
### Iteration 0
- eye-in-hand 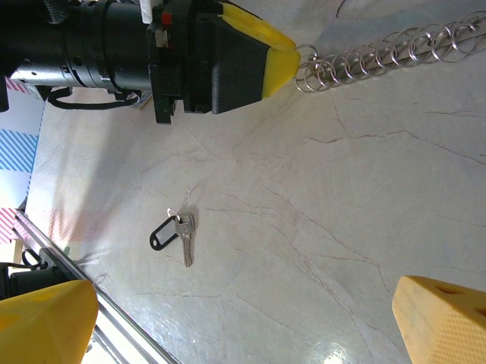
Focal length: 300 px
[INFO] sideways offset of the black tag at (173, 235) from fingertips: left by 72 mm

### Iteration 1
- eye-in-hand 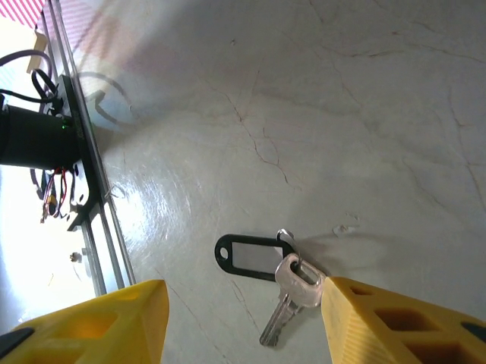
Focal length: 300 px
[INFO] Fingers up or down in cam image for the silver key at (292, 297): down

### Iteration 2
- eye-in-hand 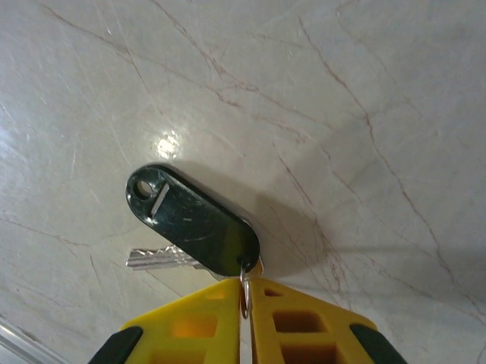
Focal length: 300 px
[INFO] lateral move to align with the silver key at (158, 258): left by 32 mm

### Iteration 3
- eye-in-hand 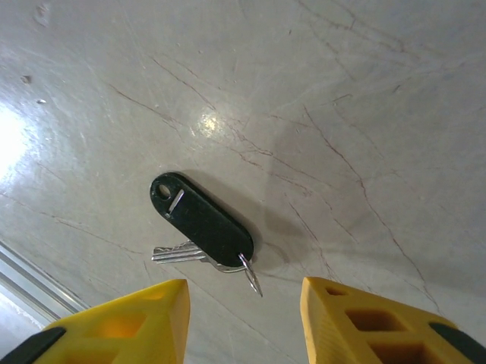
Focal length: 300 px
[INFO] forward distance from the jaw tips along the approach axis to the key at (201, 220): 30 mm
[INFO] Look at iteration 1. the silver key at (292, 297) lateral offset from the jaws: right by 24 mm
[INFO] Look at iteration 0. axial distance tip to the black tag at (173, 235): 188 mm
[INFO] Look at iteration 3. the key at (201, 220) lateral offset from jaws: left by 16 mm
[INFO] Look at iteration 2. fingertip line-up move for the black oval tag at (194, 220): left by 16 mm; up by 20 mm
